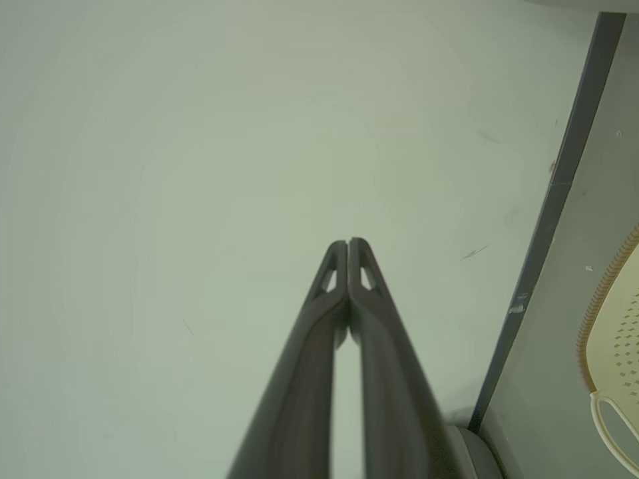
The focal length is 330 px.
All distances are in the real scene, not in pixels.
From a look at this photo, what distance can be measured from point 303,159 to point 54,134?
350 millimetres

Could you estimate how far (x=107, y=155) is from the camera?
0.485 m

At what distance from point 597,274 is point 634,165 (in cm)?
19.1

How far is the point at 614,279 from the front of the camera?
0.373 m

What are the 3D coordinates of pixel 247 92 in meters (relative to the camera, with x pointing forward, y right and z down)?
(0.452, -0.097, -0.203)

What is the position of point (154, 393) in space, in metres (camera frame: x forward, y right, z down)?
(0.759, -0.376, 0.352)

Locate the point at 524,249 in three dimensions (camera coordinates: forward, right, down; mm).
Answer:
(700, 453, 21)

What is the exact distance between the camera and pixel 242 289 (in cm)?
65.6

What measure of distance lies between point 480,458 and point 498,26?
113.1cm

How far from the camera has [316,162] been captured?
531mm

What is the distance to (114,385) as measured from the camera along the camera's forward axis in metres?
0.747

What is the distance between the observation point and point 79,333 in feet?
2.184

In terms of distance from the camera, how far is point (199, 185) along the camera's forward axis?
20.89 inches

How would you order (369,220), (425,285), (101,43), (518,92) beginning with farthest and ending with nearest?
(425,285) > (369,220) > (518,92) > (101,43)

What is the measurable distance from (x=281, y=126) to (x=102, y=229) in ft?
1.146

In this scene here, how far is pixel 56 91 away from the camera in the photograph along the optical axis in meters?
0.422

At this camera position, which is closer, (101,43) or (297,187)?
(101,43)

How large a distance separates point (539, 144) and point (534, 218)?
17.2cm

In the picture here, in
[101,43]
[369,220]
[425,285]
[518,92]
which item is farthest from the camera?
[425,285]

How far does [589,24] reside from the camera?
42.7cm

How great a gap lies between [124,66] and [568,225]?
748 mm

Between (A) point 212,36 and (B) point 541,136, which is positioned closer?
(A) point 212,36
